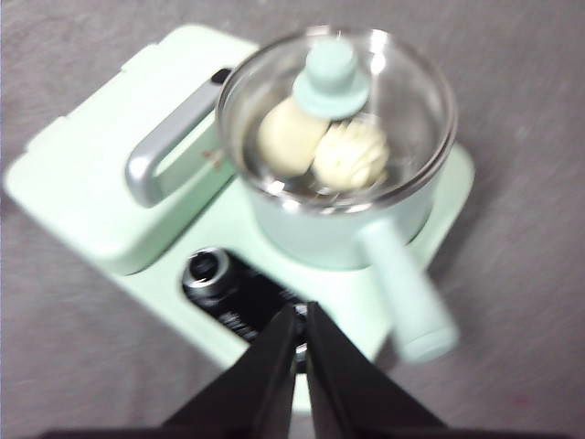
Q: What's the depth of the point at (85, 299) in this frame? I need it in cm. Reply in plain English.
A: The camera is separated from the point at (85, 299) by 39 centimetres.
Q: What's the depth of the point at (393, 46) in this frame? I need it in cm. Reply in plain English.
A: The camera is separated from the point at (393, 46) by 29 centimetres.
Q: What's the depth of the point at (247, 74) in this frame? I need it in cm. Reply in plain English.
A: The camera is separated from the point at (247, 74) by 30 centimetres.
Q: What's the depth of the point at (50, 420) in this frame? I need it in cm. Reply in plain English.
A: The camera is separated from the point at (50, 420) by 33 centimetres.
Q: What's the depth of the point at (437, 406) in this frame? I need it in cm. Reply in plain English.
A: The camera is separated from the point at (437, 406) by 31 centimetres.
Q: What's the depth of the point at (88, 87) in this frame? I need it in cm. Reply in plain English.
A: The camera is separated from the point at (88, 87) by 55 centimetres.
